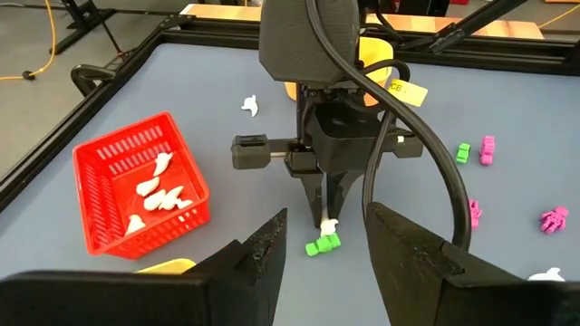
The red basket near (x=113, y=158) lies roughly 0.34 meters from the fingertips.
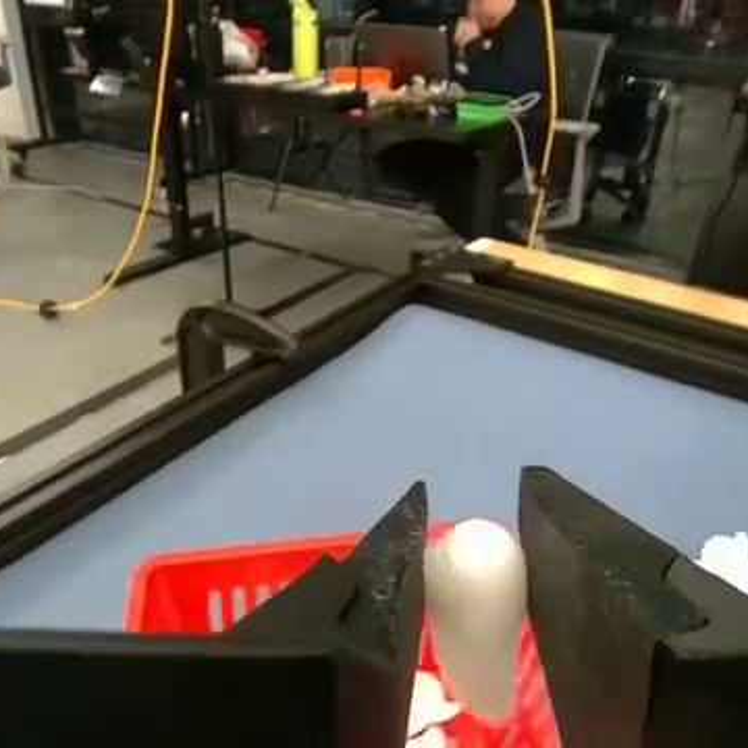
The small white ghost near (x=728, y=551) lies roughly 0.22 meters from the fingertips.
